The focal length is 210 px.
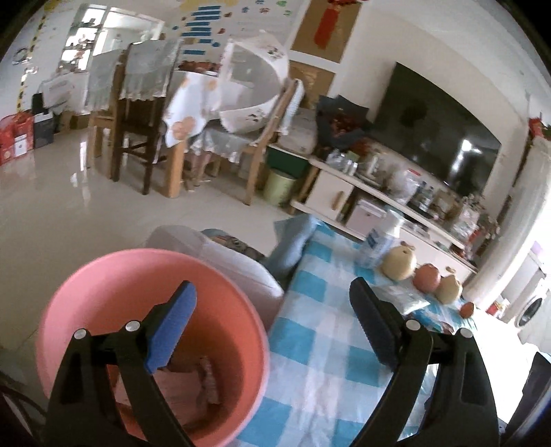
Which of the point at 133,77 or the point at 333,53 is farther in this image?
the point at 333,53

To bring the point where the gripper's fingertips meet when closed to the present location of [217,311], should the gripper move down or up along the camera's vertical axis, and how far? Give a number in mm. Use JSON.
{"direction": "down", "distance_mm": 62}

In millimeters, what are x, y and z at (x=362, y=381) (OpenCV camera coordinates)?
(114, 199, 195)

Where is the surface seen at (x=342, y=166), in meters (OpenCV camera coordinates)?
(0.452, -0.375, 1.283)

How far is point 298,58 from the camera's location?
1287mm

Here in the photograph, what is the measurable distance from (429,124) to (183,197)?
188.2 cm

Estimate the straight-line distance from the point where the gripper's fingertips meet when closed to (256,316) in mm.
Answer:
75

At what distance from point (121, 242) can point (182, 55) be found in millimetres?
2000

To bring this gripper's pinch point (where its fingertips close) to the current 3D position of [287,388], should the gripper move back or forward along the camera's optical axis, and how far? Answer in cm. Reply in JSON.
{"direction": "forward", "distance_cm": 4.3}

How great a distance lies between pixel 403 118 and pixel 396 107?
96 millimetres

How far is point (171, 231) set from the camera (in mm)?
314

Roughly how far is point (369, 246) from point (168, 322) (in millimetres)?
418

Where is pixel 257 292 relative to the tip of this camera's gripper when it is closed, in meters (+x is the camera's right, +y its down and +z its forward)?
(-0.022, 0.062, 0.161)

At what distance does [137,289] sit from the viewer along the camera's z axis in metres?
0.206

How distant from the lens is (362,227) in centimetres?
135.3

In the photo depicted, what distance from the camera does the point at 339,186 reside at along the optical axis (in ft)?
4.415

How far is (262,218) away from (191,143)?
0.684 m

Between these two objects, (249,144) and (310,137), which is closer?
(249,144)

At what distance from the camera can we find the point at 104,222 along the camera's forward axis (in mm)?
850

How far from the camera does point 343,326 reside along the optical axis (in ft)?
0.891

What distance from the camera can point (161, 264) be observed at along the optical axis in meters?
0.212

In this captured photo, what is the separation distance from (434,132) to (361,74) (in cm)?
72.1

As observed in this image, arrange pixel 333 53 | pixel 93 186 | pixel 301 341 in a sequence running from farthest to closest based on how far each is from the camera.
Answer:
pixel 333 53, pixel 93 186, pixel 301 341

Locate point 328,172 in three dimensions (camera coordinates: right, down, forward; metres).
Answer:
(0.370, -0.342, 1.326)

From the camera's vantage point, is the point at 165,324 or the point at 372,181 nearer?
the point at 165,324

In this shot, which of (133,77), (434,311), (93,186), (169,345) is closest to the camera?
(169,345)

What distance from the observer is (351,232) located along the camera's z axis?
139.4 centimetres
